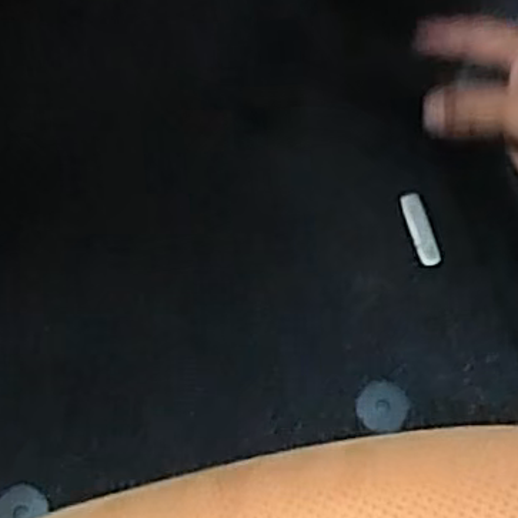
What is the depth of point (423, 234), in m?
0.66
